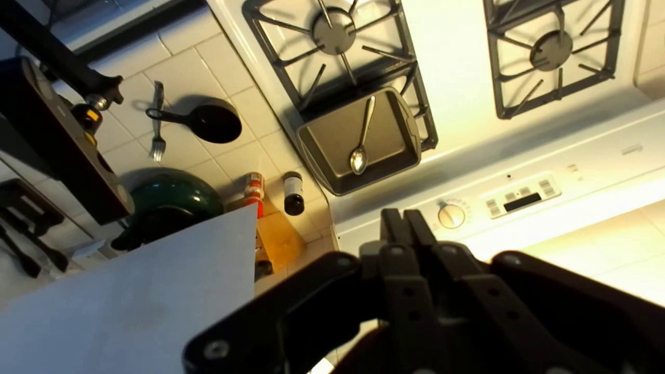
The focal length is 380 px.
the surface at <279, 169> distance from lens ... 89.2cm
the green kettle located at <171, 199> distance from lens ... 80.6cm
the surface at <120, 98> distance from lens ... 43.2cm
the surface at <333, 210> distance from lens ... 95.6cm
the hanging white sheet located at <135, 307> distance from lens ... 64.3cm
